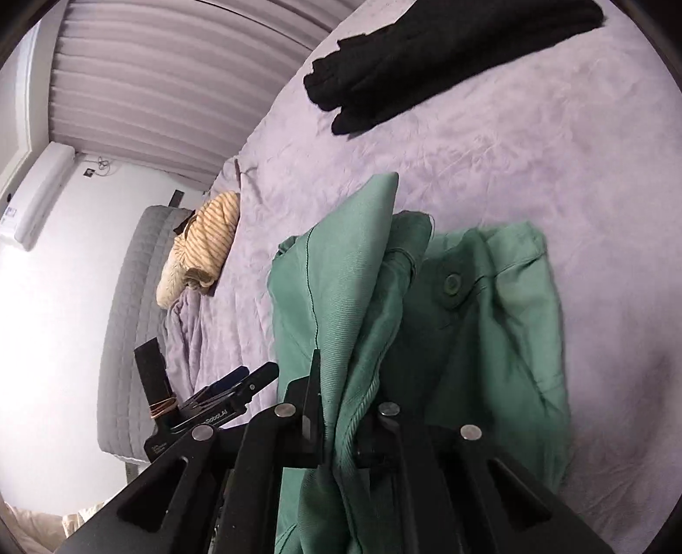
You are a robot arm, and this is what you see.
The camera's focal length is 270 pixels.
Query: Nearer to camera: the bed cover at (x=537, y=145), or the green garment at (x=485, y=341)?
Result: the green garment
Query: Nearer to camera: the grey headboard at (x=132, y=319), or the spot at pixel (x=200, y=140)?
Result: the grey headboard at (x=132, y=319)
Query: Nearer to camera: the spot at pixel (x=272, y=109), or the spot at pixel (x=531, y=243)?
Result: the spot at pixel (x=531, y=243)
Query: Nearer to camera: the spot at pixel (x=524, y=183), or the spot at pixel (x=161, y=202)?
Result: the spot at pixel (x=524, y=183)
